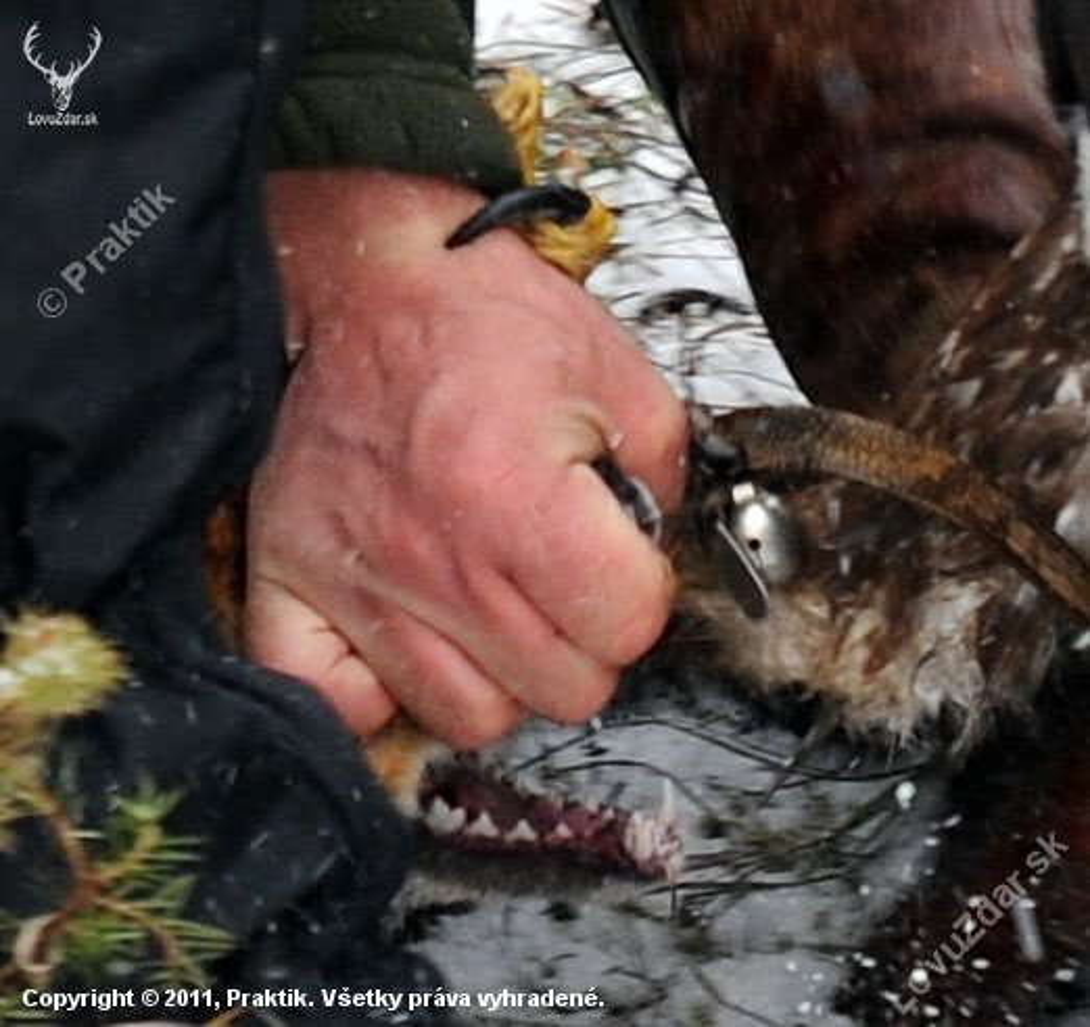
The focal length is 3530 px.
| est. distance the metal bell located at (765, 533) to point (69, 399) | 136 mm |
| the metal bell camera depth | 651 mm |
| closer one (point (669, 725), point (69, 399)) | Point (69, 399) |
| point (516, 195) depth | 675 mm |
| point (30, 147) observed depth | 582 mm |
